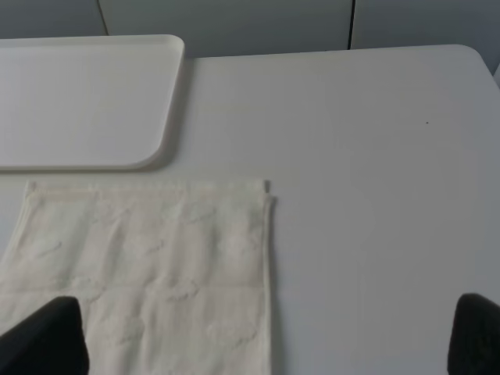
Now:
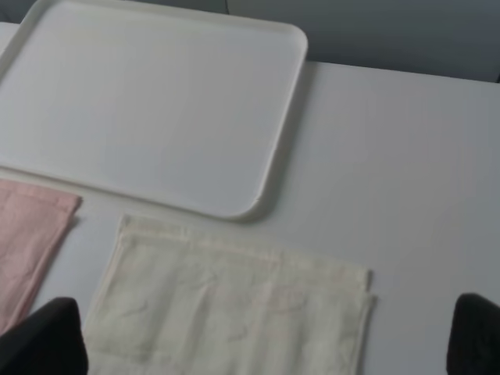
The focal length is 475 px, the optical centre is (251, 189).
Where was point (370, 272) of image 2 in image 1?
[267, 181]
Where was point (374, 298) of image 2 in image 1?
[274, 198]
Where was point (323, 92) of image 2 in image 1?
[204, 75]
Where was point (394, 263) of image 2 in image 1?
[284, 171]
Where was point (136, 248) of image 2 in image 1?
[45, 205]
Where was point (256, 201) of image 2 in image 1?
[157, 151]
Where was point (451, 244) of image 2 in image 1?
[327, 150]
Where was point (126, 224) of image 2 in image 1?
[33, 189]
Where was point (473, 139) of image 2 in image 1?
[328, 85]
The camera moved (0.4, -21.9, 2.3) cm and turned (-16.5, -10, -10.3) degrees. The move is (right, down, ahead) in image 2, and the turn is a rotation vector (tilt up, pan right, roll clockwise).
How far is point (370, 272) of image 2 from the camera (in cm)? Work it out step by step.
Match in image 1: (267, 181)
Lens distortion: small
With the camera's turn undone = (267, 181) rotated by (16.5, 10, 10.3) degrees = (369, 49)
Disparity in y = 49 - 272 = -223 px
Pixels from centre = 49 - 189 = -140 px
Depth = (focal length * move down - pixels from centre * move ahead) / disparity = (475 * (-21.9) - (-140) * 2.3) / (-223) = (-10402.5 - (-322)) / (-223) = -10080.5 / (-223) = 45.2 cm
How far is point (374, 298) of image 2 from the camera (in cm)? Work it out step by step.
Match in image 1: (274, 198)
Lens distortion: small
With the camera's turn undone = (274, 198) rotated by (16.5, 10, 10.3) degrees = (372, 69)
Disparity in y = 69 - 298 = -229 px
Pixels from centre = 69 - 189 = -120 px
Depth = (focal length * move down - pixels from centre * move ahead) / disparity = (475 * (-21.9) - (-120) * 2.3) / (-229) = (-10402.5 - (-276)) / (-229) = -10126.5 / (-229) = 44.2 cm
